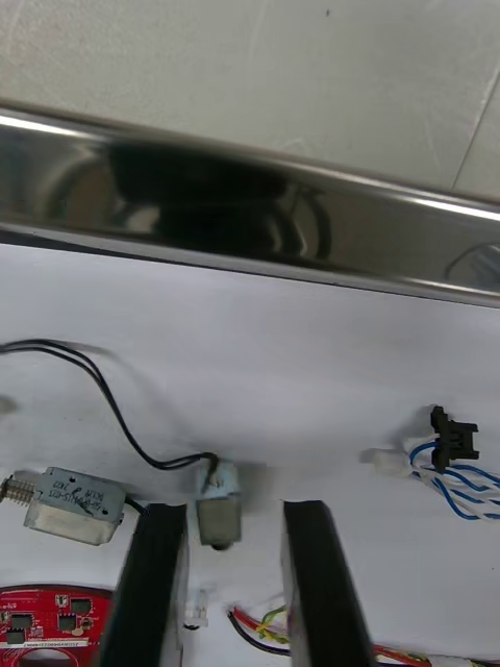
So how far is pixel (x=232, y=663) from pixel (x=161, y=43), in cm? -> Approximately 20.8 cm.
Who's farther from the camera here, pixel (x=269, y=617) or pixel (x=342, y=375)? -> Pixel (x=269, y=617) lies farther out.
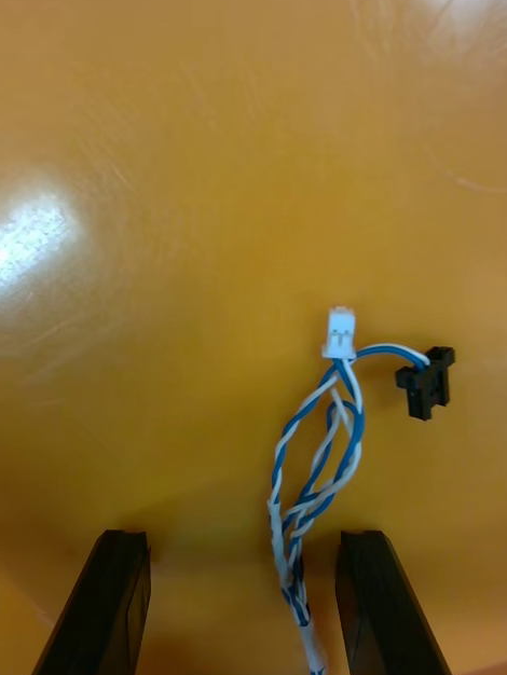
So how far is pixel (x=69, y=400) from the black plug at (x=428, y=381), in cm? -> Approximately 7.2 cm.
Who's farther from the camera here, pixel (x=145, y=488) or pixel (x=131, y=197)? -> Pixel (x=145, y=488) lies farther out.
